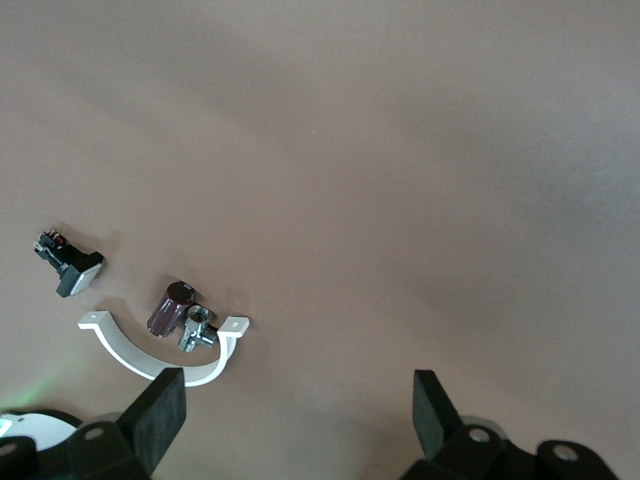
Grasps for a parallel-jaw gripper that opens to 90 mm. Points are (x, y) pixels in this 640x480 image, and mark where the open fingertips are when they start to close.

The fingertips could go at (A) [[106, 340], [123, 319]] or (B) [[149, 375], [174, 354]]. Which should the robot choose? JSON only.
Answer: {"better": "A", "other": "off_balance"}

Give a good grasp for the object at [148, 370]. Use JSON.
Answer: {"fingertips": [[74, 315], [121, 313]]}

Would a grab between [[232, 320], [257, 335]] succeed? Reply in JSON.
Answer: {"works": false, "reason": "finger_hits_object"}

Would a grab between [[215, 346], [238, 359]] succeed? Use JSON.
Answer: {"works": true}

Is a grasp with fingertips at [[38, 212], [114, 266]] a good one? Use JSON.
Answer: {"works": false, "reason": "slips"}

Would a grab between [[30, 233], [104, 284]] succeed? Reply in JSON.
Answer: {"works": true}

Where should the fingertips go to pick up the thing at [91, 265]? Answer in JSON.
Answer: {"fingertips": [[33, 237], [101, 281]]}

